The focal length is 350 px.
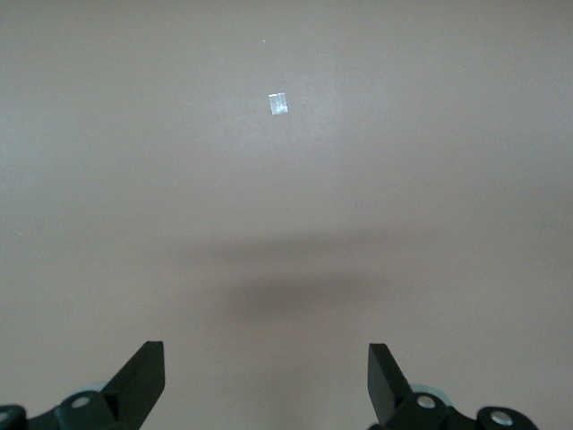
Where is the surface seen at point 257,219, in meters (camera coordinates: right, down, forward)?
(-0.051, 0.000, 0.561)

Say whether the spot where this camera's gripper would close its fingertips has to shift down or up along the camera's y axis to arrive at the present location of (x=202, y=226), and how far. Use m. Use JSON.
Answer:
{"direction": "up", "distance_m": 0.050}

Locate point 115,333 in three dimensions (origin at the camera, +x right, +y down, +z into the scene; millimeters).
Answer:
(-302, 200, 601)

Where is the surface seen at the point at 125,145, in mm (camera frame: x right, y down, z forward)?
(-259, -116, 547)

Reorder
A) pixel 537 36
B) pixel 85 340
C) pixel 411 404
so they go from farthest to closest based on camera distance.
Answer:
pixel 85 340
pixel 537 36
pixel 411 404

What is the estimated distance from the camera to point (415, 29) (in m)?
0.507

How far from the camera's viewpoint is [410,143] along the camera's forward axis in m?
0.535

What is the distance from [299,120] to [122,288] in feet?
1.331

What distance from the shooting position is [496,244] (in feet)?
1.828

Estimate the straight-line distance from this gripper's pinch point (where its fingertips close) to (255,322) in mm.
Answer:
444

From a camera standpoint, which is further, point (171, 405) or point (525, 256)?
point (171, 405)

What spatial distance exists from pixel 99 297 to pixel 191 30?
0.460m

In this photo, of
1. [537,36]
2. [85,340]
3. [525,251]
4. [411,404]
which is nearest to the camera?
[411,404]

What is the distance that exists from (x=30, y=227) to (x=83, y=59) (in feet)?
0.938

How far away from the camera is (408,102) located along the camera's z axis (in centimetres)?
52.5

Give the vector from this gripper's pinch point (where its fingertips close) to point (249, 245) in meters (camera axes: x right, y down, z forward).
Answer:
(-0.055, -0.018, 0.404)

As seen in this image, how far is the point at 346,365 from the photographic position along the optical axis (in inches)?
23.58

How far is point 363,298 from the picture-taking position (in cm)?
57.8

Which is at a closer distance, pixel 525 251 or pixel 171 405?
pixel 525 251

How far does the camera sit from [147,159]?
0.549m

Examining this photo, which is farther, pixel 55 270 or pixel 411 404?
pixel 55 270

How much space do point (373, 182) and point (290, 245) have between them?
0.166 meters

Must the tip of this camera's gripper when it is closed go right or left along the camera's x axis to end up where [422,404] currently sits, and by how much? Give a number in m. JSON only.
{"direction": "right", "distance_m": 0.050}

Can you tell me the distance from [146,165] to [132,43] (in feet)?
0.599

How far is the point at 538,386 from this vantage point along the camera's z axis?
0.597 metres

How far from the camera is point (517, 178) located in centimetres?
53.9

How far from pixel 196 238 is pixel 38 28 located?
39.5cm
